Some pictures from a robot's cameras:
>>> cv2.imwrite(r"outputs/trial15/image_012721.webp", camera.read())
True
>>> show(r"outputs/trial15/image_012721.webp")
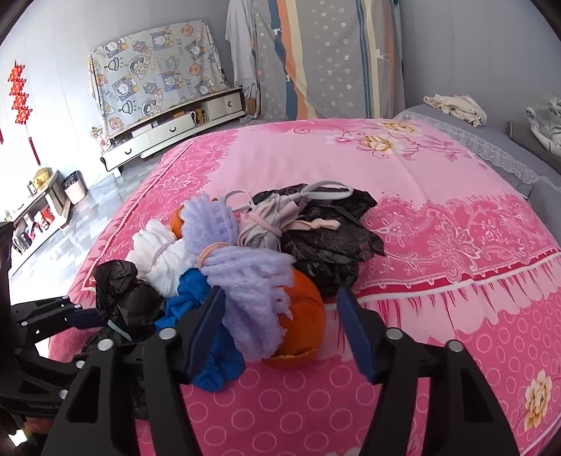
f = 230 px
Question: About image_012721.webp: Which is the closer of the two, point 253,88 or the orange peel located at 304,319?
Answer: the orange peel located at 304,319

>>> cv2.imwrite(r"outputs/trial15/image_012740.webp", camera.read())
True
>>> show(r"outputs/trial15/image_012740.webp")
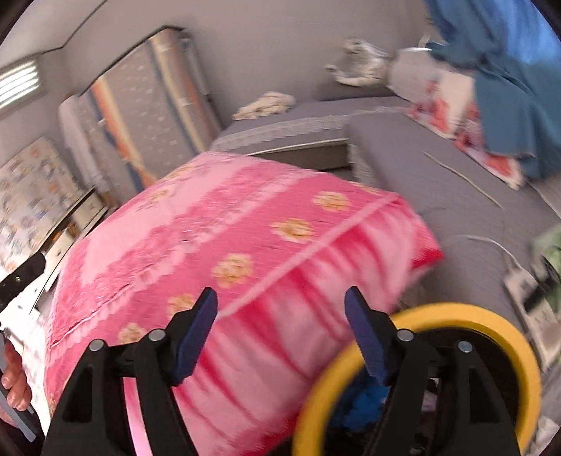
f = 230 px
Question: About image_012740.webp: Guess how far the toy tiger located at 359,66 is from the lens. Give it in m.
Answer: 1.57 m

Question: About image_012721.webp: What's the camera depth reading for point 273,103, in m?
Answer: 2.29 m

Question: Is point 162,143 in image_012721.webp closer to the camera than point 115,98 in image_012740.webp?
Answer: nope

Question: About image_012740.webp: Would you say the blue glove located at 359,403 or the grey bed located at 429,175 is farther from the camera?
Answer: the grey bed

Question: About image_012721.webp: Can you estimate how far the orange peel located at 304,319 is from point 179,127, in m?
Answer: 2.69 m

